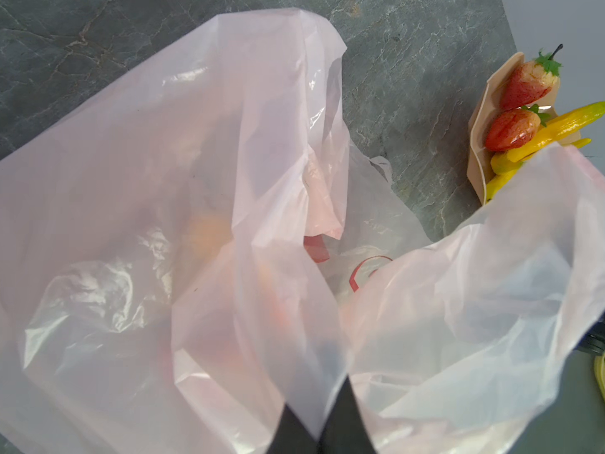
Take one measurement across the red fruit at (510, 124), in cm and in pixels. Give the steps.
True size ≈ 5.1 cm
Edge pixels: (507, 111), (516, 147)
Apparent size = √((516 - 507)² + (147 - 111)²) = 37 px
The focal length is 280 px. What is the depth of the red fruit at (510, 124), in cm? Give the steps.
Depth = focal length × true size / apparent size = 280 × 5.1 / 37 = 38.6 cm
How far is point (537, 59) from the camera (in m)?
0.360
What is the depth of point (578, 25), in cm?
44.9
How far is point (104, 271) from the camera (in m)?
0.218
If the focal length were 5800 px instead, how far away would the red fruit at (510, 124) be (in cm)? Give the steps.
Depth = focal length × true size / apparent size = 5800 × 5.1 / 37 = 799.5 cm
